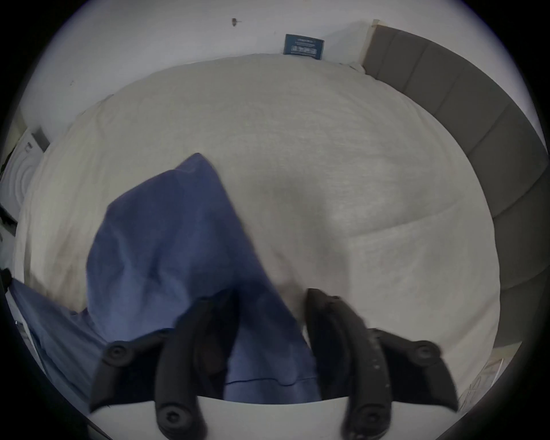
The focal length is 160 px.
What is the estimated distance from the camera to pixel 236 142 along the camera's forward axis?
0.153 m

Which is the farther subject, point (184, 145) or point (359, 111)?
point (359, 111)

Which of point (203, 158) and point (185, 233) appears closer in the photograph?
point (185, 233)

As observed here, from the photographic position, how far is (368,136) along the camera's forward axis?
0.580ft

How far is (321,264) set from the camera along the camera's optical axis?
0.110 m

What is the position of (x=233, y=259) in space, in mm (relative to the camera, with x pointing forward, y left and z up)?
(111, 30, -28)

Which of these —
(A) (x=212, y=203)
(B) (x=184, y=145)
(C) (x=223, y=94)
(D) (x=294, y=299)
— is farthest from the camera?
(C) (x=223, y=94)

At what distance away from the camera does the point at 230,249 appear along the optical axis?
0.373 ft

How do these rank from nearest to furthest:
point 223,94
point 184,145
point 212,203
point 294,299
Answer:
point 294,299, point 212,203, point 184,145, point 223,94

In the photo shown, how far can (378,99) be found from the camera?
10.19 inches

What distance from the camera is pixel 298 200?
0.129 m

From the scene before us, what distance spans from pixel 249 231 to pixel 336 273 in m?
0.070

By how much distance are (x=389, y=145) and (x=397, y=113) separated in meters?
0.183

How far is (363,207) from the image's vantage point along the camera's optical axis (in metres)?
0.131

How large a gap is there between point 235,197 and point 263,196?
0.022m

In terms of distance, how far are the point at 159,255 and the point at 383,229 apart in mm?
190

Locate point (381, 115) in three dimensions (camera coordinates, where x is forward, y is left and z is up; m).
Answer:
(0.216, -0.197, 0.193)

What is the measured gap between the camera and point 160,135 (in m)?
0.159

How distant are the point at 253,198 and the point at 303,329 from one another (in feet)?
0.350

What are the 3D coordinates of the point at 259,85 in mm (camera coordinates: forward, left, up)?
(228, 28, 246)

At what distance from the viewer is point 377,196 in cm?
13.6

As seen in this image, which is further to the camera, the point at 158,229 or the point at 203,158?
the point at 203,158

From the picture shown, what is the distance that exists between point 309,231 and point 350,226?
0.036 meters
